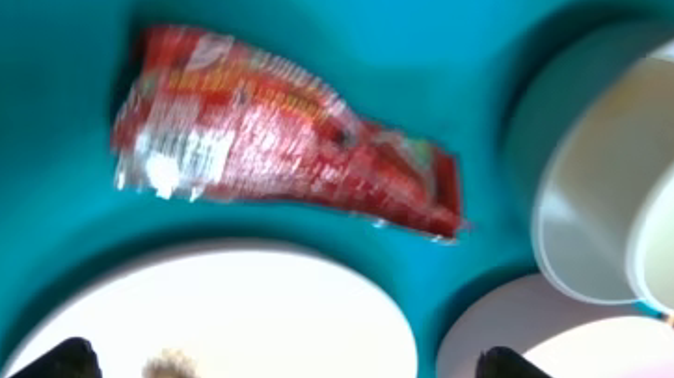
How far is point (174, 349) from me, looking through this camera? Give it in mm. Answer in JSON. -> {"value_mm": 267}
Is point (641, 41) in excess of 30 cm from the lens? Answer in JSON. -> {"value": false}
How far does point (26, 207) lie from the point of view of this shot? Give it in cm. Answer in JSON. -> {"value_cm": 21.6}
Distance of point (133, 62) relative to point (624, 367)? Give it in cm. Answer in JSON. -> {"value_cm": 26.4}
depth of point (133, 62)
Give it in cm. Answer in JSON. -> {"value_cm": 20.0}
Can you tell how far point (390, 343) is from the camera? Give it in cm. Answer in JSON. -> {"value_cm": 29.1}
